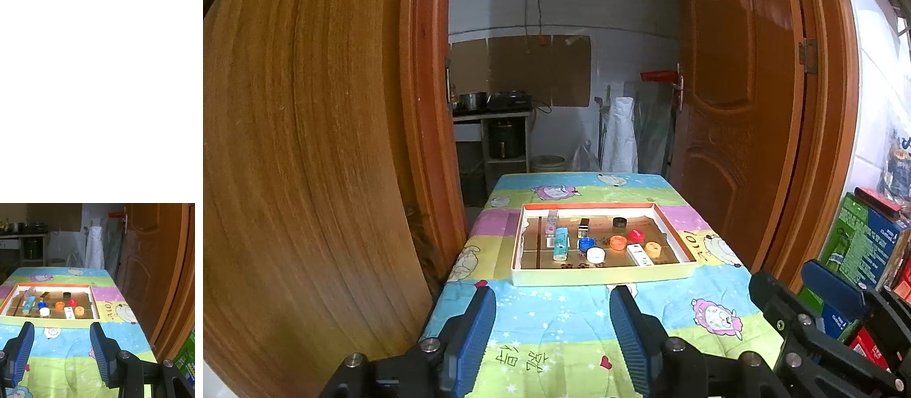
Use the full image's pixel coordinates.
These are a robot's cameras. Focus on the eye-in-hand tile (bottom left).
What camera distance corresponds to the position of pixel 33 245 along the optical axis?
5.913ft

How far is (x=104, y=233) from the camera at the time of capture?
7.645ft

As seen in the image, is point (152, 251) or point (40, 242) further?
point (40, 242)

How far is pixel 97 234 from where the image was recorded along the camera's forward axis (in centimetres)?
161.3

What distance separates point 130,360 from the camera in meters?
0.080

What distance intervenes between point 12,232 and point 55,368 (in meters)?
1.983

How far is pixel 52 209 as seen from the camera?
1.970 m

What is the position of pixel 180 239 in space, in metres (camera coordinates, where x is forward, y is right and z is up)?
(0.563, 0.388, 0.252)

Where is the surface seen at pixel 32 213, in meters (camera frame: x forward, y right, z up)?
(1.921, -0.974, 1.376)

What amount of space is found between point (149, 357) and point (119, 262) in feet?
4.172

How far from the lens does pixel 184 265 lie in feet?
2.007

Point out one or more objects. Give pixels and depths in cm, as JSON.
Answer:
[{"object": "light-blue box", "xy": [29, 304], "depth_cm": 45.7}, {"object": "kitchen counter", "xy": [12, 236], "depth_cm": 158.4}, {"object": "shallow orange-rimmed box", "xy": [48, 321], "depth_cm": 39.2}]

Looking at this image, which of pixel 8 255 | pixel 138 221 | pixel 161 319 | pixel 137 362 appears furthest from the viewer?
pixel 8 255

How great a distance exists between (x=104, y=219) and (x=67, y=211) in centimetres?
60.8

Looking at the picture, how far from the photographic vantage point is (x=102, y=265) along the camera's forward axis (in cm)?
182.3

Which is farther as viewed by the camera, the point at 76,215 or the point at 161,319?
the point at 76,215

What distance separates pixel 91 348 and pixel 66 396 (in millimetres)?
143

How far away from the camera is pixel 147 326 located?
89.8 cm
